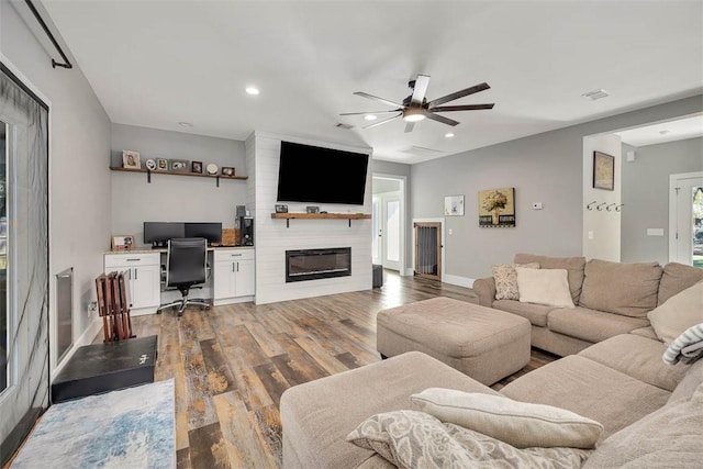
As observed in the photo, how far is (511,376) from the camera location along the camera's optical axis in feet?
8.04

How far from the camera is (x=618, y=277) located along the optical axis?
2.74 metres

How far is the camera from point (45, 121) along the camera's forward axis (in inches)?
82.7

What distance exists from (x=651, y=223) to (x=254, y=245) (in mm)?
6749

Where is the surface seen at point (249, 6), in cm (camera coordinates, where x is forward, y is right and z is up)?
(201, -67, 151)

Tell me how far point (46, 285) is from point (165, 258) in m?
2.40

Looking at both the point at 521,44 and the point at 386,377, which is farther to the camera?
the point at 521,44

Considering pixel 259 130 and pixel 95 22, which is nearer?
pixel 95 22

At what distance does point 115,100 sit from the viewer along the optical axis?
11.6 feet

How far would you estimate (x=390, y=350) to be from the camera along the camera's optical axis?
2623 millimetres

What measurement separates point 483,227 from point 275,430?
16.6ft

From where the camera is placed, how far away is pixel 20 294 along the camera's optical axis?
1780 millimetres

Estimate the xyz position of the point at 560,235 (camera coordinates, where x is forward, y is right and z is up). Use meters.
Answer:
(4.58, 3.14, -0.02)

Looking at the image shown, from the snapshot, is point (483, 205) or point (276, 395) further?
point (483, 205)

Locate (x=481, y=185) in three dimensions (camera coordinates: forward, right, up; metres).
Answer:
(5.73, 2.45, 0.93)

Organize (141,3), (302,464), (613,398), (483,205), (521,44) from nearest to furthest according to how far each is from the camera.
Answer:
(302,464) < (613,398) < (141,3) < (521,44) < (483,205)

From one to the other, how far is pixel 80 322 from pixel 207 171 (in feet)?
8.74

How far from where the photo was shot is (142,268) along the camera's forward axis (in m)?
4.06

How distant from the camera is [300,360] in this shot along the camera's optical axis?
2734mm

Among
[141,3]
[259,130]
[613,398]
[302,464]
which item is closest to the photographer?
[302,464]

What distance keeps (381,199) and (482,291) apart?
538cm

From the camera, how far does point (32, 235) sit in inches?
75.4

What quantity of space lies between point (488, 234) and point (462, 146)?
1702 mm
